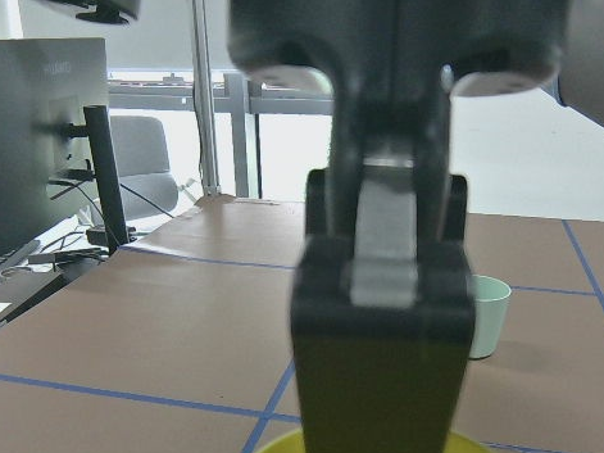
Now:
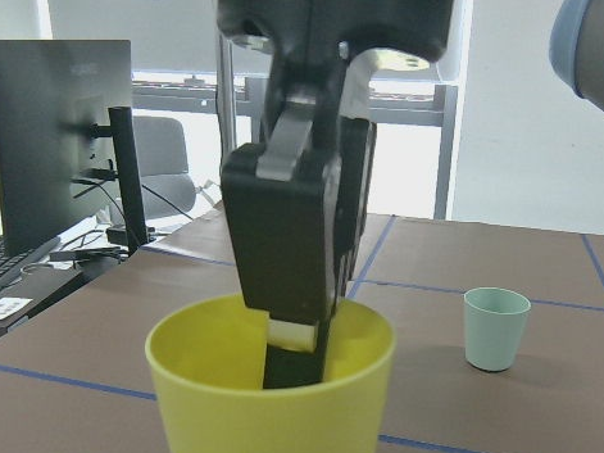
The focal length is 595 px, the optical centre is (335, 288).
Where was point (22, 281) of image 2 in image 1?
[0, 286]
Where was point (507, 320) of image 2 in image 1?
[488, 307]
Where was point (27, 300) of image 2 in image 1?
[6, 304]
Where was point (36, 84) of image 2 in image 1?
[7, 85]
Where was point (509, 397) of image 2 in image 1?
[492, 383]
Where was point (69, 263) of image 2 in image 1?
[49, 266]
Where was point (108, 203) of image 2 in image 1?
[87, 204]
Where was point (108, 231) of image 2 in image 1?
[88, 232]
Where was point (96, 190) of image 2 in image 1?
[74, 191]
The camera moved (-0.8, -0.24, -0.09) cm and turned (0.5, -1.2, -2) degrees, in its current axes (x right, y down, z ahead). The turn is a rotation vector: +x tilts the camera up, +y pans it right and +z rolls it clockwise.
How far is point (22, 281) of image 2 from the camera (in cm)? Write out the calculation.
Match in image 1: (0, 286)
Lens distortion: small
Corrected for the turn = (0, 286) rotated by (-0.5, 1.2, 2) degrees = (16, 280)
Shift in x = 16 - 22 = -6 px, too small to triangulate
Depth by eye ≈ 99.7 cm
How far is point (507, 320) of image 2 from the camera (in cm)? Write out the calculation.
Match in image 1: (488, 307)
Lens distortion: small
Corrected for the turn = (488, 307) rotated by (-0.5, 1.2, 2) degrees = (501, 318)
Shift in x = 501 - 507 = -6 px, too small to triangulate
Depth by eye ≈ 69.2 cm
